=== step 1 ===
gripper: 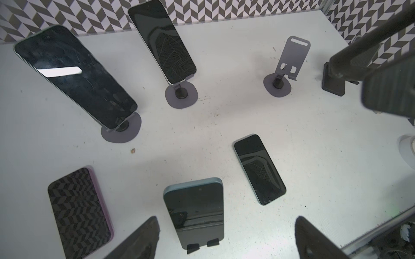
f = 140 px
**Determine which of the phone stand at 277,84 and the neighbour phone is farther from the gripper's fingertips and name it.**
phone stand

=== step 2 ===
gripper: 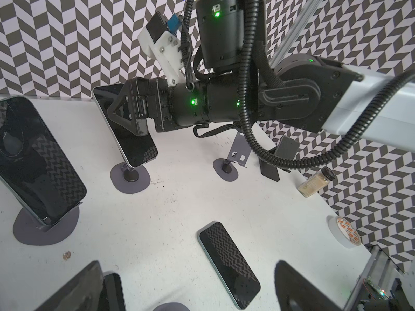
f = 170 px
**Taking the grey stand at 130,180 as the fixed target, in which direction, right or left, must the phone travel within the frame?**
left

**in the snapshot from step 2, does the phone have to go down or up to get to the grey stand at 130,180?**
up

